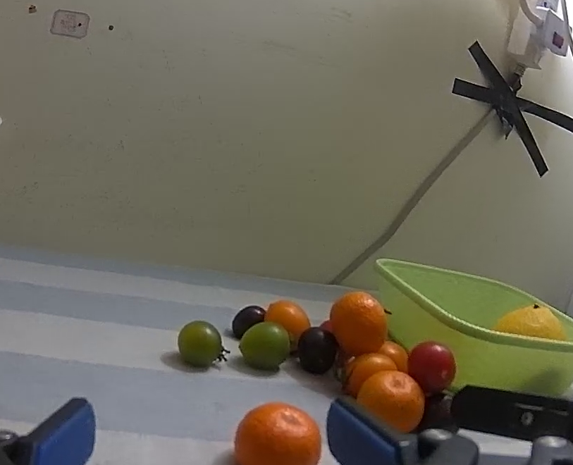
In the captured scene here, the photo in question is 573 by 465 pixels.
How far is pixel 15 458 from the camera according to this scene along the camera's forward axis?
0.087m

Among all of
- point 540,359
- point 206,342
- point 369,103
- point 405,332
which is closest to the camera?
point 206,342

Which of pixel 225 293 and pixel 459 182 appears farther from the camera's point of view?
pixel 459 182

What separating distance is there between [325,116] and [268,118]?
0.062 metres

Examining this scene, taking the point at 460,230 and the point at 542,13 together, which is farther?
the point at 460,230

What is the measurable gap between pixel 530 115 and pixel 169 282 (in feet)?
1.647

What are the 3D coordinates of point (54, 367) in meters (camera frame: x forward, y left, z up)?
(0.256, 0.124, -0.071)

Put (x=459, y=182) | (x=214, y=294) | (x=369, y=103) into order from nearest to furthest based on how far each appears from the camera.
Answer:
(x=214, y=294) < (x=369, y=103) < (x=459, y=182)

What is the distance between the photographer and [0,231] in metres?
0.454

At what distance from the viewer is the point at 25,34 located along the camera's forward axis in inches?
16.53

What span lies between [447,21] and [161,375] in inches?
19.65

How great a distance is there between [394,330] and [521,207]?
0.351 metres

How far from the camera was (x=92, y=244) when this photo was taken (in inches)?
19.33

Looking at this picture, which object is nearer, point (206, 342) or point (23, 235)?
point (206, 342)

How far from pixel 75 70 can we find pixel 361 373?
36.5 cm

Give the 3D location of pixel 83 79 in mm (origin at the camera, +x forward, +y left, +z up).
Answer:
(451, 184, 147)

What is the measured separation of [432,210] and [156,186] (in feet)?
1.055

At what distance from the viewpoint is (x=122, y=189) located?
490 millimetres

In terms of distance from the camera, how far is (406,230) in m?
0.608

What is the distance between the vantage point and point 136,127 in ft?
1.573

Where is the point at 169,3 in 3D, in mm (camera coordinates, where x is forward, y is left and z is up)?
(459, 104, 220)

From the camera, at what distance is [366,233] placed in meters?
0.592

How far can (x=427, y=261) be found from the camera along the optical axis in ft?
2.073
